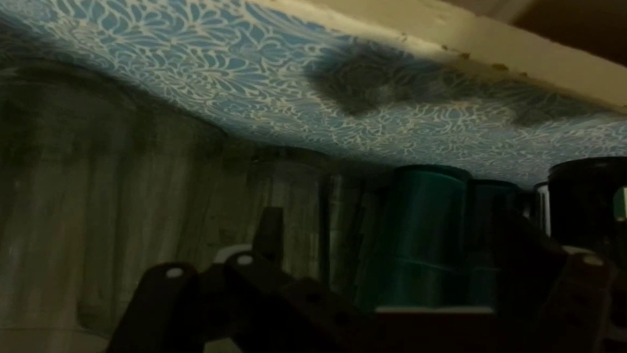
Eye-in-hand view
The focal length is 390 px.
### What is the distance between pixel (174, 77) and pixel (77, 271), measured point to point in cm?
12.3

### Compare the depth of pixel (174, 77) and pixel (514, 3); which is closer to the camera?
pixel (174, 77)

### Depth to pixel (97, 171), please. [cm]
22.3

### Depth-wise, pixel (125, 243) or pixel (550, 75): which comes first?
pixel (550, 75)

### What's the camera's distance to pixel (86, 258) in cm?
22.1

### More than 10 centimetres between the camera and pixel (77, 271)?
yes

### how far apart pixel (550, 75) and pixel (86, 258)
[cm]
25.2

